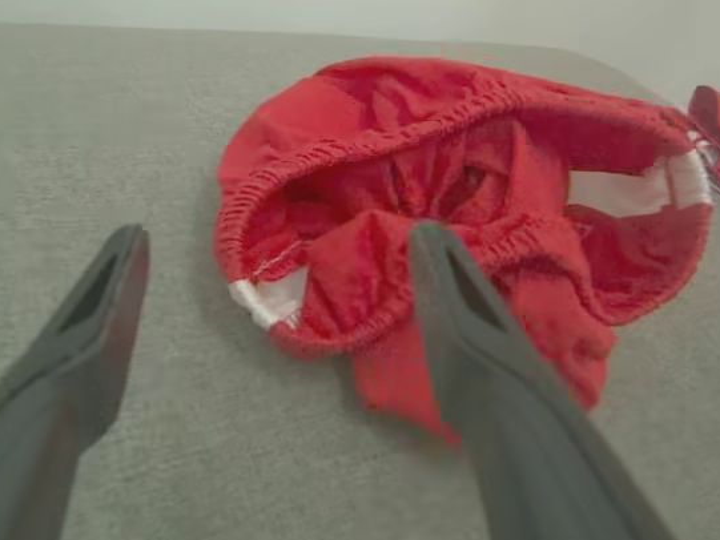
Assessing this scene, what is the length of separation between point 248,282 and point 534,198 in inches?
4.12

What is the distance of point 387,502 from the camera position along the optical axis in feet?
0.673

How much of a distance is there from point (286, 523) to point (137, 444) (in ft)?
0.158

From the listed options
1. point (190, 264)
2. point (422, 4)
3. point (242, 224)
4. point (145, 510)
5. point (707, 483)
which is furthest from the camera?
point (422, 4)

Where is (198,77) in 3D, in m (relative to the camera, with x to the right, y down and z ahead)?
(-0.094, -0.112, 0.358)

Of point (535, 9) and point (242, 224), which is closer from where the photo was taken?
point (242, 224)

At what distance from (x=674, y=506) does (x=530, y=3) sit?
69.7 cm

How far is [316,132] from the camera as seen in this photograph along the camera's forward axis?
0.241m

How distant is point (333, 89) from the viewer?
0.256 m

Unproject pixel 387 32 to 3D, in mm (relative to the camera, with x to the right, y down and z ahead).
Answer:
(30, -265, 708)

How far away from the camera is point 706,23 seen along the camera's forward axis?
1.054m

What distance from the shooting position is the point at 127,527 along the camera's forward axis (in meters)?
0.166

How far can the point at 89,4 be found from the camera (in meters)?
0.508

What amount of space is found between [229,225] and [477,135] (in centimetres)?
9.7

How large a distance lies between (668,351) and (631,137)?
0.127m

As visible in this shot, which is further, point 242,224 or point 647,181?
point 647,181

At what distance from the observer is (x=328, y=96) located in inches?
10.01

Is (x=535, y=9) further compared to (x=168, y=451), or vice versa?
(x=535, y=9)

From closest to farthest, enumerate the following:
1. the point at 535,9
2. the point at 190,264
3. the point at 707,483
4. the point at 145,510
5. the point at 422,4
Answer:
the point at 145,510 < the point at 190,264 < the point at 707,483 < the point at 422,4 < the point at 535,9

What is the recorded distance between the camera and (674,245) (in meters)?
0.237

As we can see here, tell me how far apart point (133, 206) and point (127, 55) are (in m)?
0.151

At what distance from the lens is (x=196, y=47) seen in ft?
1.295

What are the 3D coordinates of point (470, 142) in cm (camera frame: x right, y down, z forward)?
(3.9, -4.6, 23.7)
